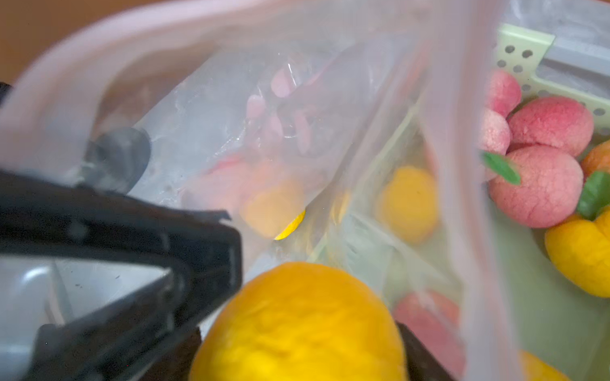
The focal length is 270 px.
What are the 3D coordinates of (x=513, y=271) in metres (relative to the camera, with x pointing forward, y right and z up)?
(0.247, 0.183, -0.066)

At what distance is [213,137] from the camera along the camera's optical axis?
1.256 ft

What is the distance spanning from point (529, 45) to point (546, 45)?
0.012 metres

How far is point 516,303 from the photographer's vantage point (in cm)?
23.8

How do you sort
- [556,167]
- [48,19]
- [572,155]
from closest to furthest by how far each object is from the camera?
[556,167] → [572,155] → [48,19]

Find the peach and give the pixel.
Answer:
(293, 347)

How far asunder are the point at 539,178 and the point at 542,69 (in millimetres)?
112

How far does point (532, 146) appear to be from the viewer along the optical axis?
24.0 cm

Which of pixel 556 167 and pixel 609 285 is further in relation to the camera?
pixel 556 167

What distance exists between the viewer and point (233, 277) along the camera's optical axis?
0.064 meters

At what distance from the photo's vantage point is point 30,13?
30.4cm

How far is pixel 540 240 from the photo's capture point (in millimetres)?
252

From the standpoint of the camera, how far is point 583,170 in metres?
0.241

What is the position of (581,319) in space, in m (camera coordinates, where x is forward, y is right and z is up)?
(0.227, 0.220, -0.096)

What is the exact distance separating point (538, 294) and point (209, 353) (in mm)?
280

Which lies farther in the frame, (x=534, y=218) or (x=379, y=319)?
(x=534, y=218)

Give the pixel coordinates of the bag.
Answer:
(209, 87)

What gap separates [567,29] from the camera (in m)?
0.340

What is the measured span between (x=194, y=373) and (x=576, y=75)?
342mm
